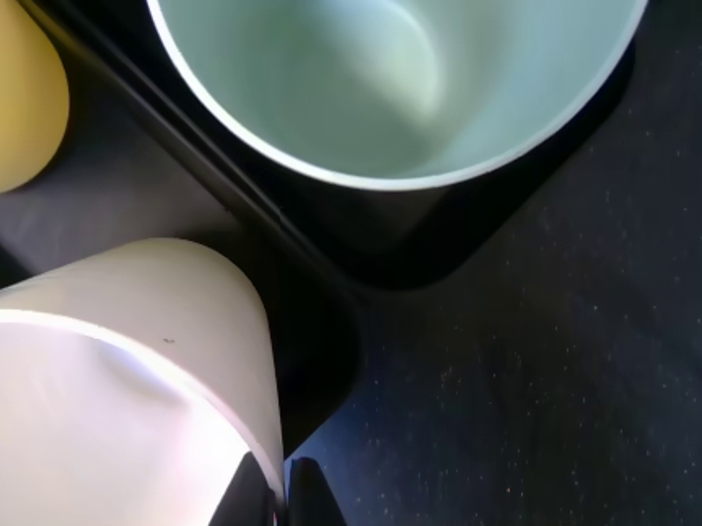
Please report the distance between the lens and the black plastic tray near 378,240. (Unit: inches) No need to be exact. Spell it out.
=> six inches
